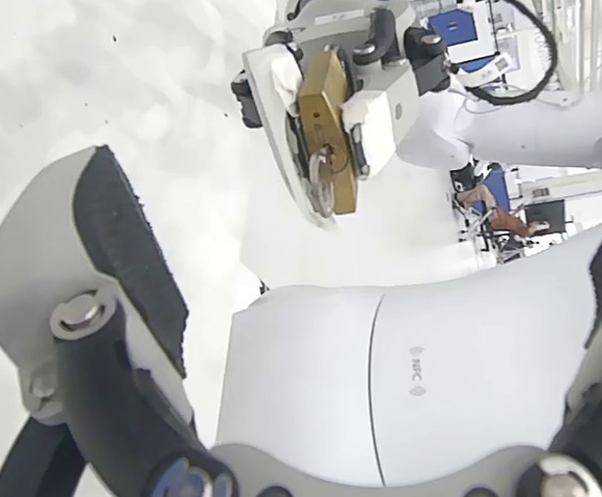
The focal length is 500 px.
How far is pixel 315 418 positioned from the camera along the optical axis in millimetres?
431

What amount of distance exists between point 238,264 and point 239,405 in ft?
0.418

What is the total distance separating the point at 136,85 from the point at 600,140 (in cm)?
45.3

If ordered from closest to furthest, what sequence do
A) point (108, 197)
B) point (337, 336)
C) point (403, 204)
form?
1. point (108, 197)
2. point (337, 336)
3. point (403, 204)

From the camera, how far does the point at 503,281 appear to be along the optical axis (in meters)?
0.430

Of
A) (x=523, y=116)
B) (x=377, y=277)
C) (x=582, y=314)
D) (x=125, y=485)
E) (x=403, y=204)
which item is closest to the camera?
(x=125, y=485)

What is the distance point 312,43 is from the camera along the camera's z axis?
194 mm

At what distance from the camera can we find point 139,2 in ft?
1.102

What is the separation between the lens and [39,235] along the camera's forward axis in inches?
3.41

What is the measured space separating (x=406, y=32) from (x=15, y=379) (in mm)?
224

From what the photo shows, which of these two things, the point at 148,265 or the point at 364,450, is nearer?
the point at 148,265

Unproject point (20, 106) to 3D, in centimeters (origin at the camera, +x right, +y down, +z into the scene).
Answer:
(-13.5, -6.9, 25.3)

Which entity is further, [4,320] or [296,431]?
[296,431]

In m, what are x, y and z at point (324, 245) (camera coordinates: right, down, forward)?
(0.105, -0.015, 2.286)

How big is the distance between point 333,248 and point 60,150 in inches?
83.58

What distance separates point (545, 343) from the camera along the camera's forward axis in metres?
0.372

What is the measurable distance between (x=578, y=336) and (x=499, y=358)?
6.3 centimetres

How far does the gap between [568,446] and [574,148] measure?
530mm

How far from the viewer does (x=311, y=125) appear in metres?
0.143

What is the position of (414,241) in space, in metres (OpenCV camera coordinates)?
(0.900, -0.049, 3.945)

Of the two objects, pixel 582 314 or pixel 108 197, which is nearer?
pixel 108 197

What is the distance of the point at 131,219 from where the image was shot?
102 mm

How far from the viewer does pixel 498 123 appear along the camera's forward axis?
0.537 m
